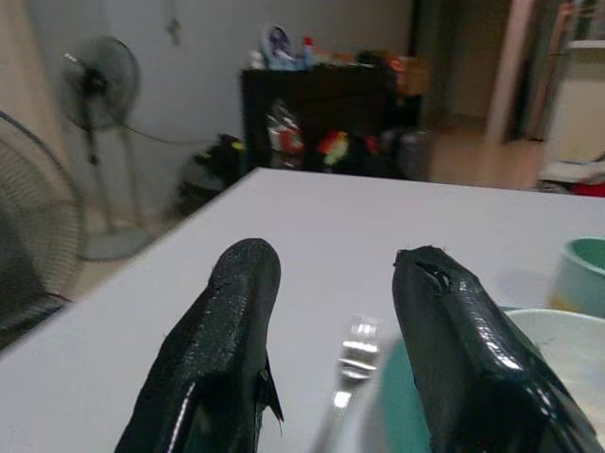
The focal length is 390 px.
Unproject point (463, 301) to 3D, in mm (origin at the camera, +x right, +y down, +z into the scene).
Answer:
(28, 13, 69)

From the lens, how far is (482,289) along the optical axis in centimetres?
7.1

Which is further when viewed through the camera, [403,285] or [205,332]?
[403,285]

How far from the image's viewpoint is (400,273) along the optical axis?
0.096 metres

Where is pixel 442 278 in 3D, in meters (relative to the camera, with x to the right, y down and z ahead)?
(0.026, 0.010, 0.074)

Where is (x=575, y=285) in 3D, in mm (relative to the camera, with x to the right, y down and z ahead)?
(207, 46, 294)

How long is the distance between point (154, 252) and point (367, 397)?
0.306 meters

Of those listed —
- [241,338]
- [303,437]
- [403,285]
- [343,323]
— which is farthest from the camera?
[343,323]

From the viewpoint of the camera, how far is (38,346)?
312mm

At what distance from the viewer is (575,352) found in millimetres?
232

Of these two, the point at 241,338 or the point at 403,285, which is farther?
the point at 403,285

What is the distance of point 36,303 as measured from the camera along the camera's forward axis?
78.8 cm

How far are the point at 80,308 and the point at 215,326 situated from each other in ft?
1.177

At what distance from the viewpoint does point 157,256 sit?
0.444 m

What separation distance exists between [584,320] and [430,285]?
0.731 feet

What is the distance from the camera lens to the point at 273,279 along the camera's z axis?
0.090m

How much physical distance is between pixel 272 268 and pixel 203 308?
2.6 centimetres

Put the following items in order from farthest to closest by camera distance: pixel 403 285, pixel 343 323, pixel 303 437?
1. pixel 343 323
2. pixel 303 437
3. pixel 403 285

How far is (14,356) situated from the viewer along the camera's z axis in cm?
30.4

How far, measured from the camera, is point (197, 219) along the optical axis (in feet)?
1.784

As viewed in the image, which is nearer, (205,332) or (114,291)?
(205,332)

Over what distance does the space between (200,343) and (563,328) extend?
0.255m

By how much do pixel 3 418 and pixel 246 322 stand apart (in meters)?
0.291
